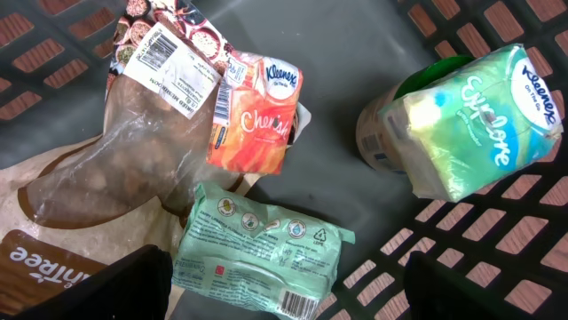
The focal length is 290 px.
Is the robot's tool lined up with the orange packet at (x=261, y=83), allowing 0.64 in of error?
no
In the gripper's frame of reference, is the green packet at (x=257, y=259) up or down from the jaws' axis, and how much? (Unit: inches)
down by 2.9 in
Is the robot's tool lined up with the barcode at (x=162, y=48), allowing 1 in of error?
no
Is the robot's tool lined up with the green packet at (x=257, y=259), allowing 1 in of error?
no
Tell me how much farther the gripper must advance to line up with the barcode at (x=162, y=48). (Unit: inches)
4.3 in
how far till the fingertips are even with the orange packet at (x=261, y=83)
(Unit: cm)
10.7 cm
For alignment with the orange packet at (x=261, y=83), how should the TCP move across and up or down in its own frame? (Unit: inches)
left by 0.5 in / up by 1.5 in
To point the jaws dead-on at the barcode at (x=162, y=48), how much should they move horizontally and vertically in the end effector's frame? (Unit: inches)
left by 2.8 in / up by 2.3 in
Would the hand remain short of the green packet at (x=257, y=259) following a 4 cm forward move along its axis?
yes
